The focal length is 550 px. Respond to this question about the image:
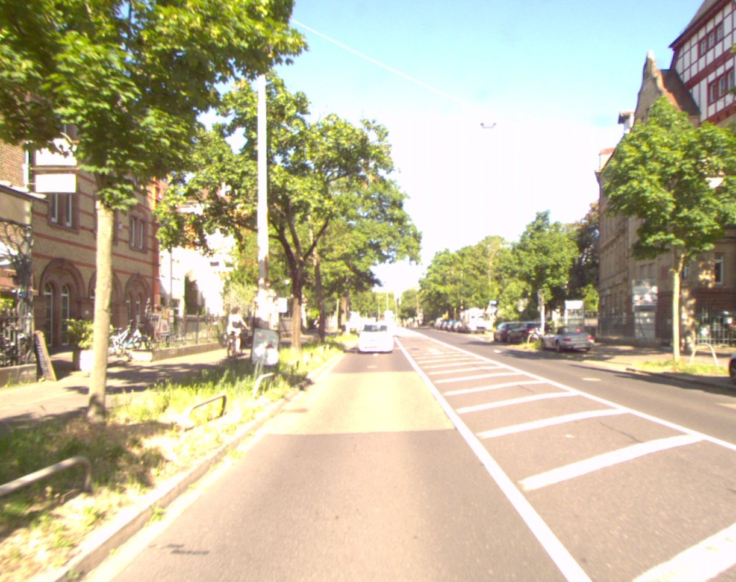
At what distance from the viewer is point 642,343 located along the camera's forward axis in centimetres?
2729

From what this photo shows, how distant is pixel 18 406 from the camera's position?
29.2 ft

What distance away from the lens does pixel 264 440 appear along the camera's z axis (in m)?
7.92

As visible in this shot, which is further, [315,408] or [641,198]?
[641,198]

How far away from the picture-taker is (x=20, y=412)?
27.4 feet

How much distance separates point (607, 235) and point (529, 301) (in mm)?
15827

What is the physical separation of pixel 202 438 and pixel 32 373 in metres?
6.20

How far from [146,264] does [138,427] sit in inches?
993

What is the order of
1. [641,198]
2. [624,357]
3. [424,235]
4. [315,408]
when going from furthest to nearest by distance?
[424,235] → [624,357] → [641,198] → [315,408]

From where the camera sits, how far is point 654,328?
95.9ft

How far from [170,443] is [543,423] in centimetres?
541

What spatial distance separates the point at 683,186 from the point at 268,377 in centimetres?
1287

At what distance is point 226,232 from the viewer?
1827 cm

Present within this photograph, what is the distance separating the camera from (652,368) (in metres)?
16.8

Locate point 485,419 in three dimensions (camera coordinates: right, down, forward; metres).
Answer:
(1.93, 2.10, 8.75)

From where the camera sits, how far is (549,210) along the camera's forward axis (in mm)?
29984

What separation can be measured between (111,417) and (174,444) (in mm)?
1658

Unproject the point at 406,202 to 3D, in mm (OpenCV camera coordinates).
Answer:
(3020, -6600, 42377)

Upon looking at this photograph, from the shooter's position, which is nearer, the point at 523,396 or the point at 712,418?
the point at 712,418

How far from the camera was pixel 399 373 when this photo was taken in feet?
55.1

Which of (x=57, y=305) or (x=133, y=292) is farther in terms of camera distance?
(x=133, y=292)

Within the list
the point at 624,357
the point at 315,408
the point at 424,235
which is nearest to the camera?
the point at 315,408

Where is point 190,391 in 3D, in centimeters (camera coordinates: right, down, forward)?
(-313, 179, 969)
